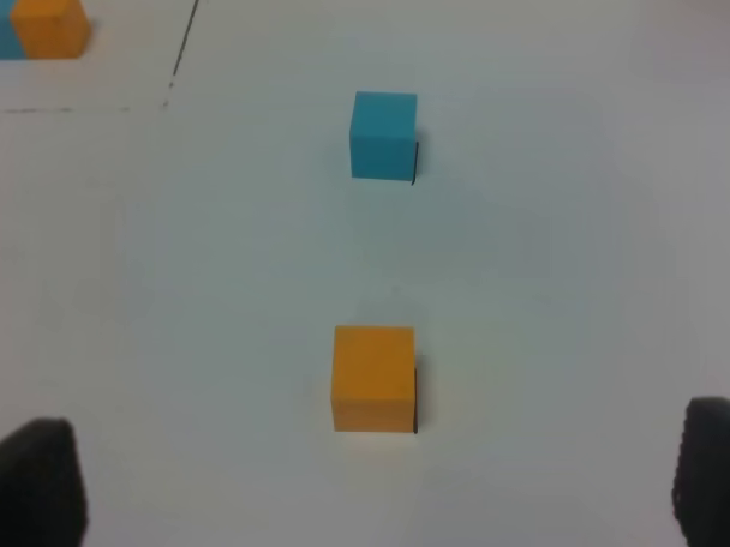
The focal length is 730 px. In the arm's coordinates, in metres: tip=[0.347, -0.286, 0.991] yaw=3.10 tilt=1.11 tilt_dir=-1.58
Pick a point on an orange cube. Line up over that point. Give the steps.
Orange cube: pixel (375, 377)
Where the gripper would land: below the picture
Error right in the picture ≈ 0.008 m
Error up in the picture ≈ 0.136 m
Picture right, in the arm's axes = (cos(yaw), sin(yaw)) = (cos(3.10), sin(3.10)) = (-0.999, 0.042)
Picture up, in the arm's axes = (-sin(yaw), cos(yaw)) = (-0.042, -0.999)
Move = error right × picture right + error up × picture up = 0.008 × (-0.999, 0.042) + 0.136 × (-0.042, -0.999) = (-0.014, -0.136) m
Goal = tip + move = (0.347, -0.286) + (-0.014, -0.136) = (0.333, -0.422) m
Distance to move = √((-0.014)² + (-0.136)²) = 0.137 m
Lined up to begin with (within 0.02 m)? 0.137 ≥ 0.02, so no
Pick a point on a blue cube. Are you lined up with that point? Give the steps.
Blue cube: pixel (382, 133)
Where the gripper would land: below the picture
Error right in the picture ≈ 0.020 m
Error up in the picture ≈ 0.309 m
Picture right, in the arm's axes = (cos(yaw), sin(yaw)) = (cos(3.10), sin(3.10)) = (-0.999, 0.042)
Picture up, in the arm's axes = (-sin(yaw), cos(yaw)) = (-0.042, -0.999)
Move = error right × picture right + error up × picture up = 0.020 × (-0.999, 0.042) + 0.309 × (-0.042, -0.999) = (-0.033, -0.308) m
Goal = tip + move = (0.347, -0.286) + (-0.033, -0.308) = (0.314, -0.594) m
Distance to move = √((-0.033)² + (-0.308)²) = 0.310 m
Lined up (within 0.02 m)? 0.310 ≥ 0.02, so no
